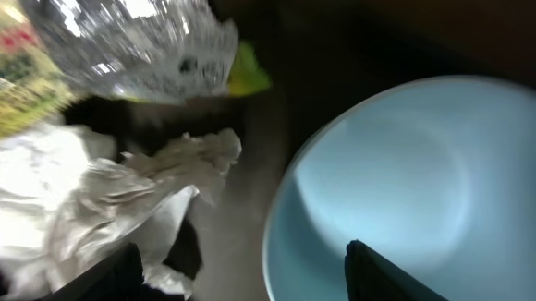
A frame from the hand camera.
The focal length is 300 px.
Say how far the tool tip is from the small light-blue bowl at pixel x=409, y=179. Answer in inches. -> The distance from the fingertips to the small light-blue bowl is 4.2 inches.
